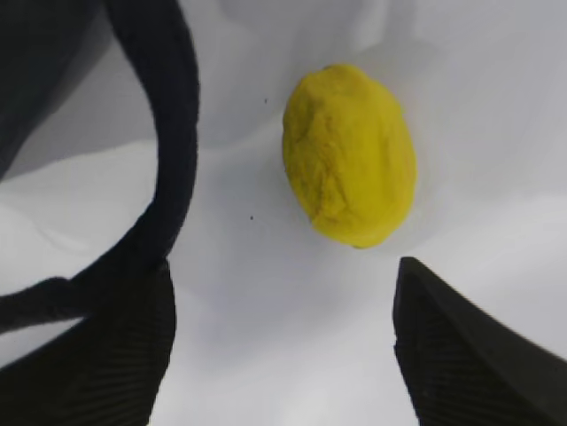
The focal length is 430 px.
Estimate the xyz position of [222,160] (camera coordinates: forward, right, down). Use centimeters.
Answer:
(21.5, -3.1, -1.8)

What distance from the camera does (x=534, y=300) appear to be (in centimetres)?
19.2

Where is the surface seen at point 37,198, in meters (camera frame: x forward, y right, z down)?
(0.238, -0.135, 0.001)

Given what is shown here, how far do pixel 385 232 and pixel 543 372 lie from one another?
11.2 cm

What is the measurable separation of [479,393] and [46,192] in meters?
0.233

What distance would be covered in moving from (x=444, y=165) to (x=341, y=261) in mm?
64

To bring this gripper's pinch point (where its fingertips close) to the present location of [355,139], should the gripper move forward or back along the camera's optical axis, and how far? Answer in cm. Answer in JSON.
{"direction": "forward", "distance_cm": 3.9}

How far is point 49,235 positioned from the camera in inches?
9.44

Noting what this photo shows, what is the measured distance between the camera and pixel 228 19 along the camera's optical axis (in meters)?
0.205

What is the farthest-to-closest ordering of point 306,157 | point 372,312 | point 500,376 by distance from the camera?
point 372,312
point 306,157
point 500,376

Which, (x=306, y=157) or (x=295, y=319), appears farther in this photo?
(x=295, y=319)

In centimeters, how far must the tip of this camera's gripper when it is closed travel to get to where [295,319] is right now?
10.2

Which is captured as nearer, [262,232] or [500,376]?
[500,376]

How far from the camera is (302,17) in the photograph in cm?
19.8

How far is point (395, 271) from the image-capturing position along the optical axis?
203mm

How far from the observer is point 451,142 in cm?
19.1

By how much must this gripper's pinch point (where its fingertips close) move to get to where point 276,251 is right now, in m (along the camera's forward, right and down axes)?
(0.093, -0.003, 0.002)

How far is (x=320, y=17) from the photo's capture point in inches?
7.72

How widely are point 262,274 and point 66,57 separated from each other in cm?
14.3

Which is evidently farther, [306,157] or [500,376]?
[306,157]

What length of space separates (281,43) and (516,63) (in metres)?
0.101

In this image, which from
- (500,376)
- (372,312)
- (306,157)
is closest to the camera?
(500,376)

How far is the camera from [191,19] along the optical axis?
208 mm

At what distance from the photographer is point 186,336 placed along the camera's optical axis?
23.1cm

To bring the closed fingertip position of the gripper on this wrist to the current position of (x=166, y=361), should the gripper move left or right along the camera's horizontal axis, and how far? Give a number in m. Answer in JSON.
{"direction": "left", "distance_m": 0.029}

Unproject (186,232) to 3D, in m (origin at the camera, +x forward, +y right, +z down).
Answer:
(0.223, -0.051, 0.018)
